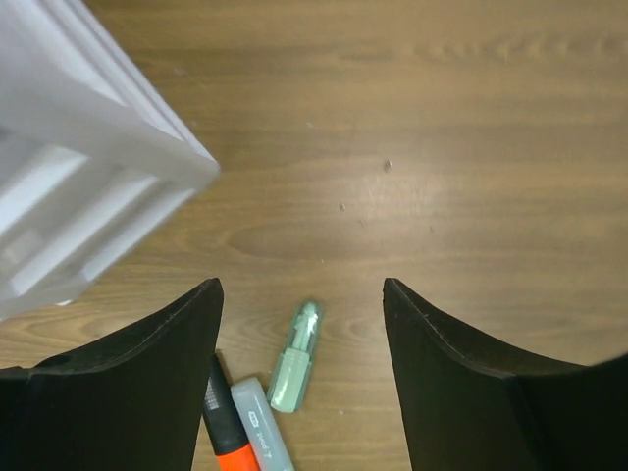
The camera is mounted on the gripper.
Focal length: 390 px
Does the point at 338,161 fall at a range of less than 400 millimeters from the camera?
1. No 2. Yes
2. Yes
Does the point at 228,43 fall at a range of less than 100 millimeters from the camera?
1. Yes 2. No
2. No
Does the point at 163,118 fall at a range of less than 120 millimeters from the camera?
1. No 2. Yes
1. No
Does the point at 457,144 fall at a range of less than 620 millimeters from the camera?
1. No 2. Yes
2. Yes
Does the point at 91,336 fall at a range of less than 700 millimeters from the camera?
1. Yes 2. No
1. Yes
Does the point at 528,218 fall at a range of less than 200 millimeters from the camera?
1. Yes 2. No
2. No
